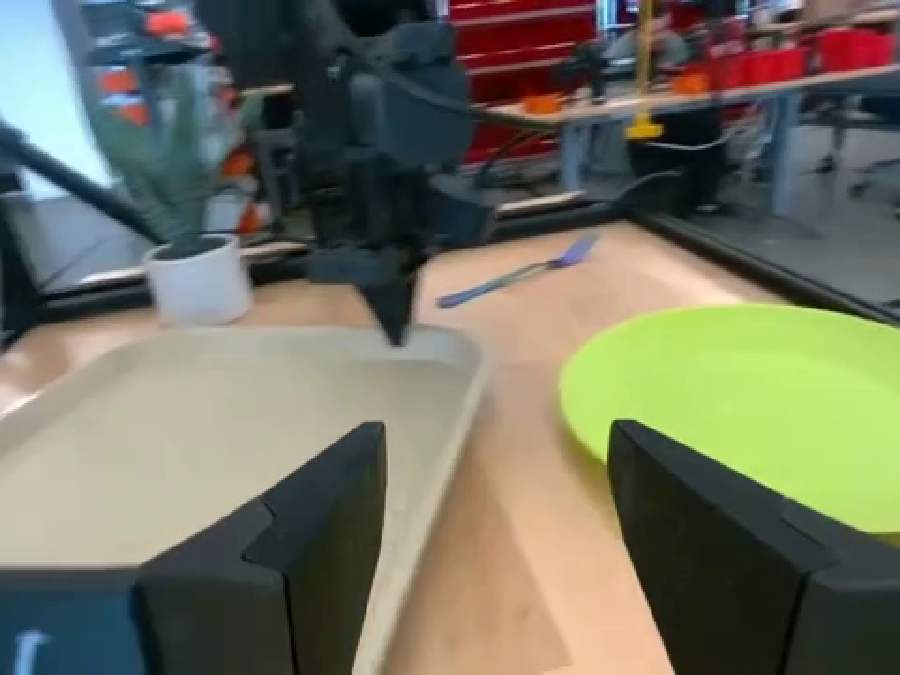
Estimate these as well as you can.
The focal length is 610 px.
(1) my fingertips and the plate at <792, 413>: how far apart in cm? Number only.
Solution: 33.5
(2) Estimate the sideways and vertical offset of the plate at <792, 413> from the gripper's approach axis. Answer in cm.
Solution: 20.6 right; 11.7 down
